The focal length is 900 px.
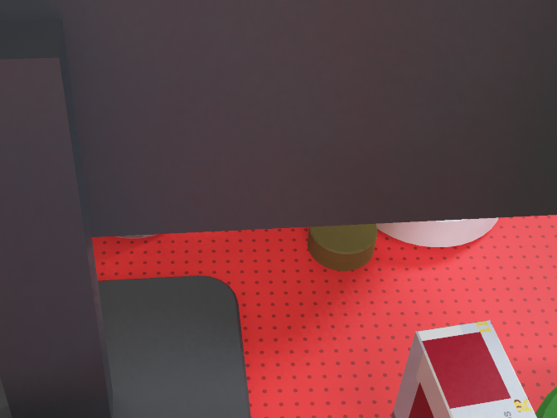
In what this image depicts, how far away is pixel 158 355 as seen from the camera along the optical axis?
567mm

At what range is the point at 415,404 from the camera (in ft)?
1.334

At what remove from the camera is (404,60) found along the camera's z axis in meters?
0.390

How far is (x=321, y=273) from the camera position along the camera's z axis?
635 mm

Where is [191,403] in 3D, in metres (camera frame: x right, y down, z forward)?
(-0.053, 0.118, 0.545)

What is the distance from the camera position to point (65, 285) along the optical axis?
430 mm

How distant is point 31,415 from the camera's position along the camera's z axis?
1.667 feet

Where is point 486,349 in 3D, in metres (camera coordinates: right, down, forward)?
(0.089, 0.060, 0.389)

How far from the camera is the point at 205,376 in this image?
0.559m

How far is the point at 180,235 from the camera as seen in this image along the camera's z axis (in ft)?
2.138

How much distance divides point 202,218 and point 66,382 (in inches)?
4.98

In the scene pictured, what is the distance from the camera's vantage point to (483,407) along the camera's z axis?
0.369m

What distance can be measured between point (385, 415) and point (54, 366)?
0.207 m

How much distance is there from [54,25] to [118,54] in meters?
0.031

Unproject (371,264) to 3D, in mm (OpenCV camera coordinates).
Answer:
(66, 40, 643)

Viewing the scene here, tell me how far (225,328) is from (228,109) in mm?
223
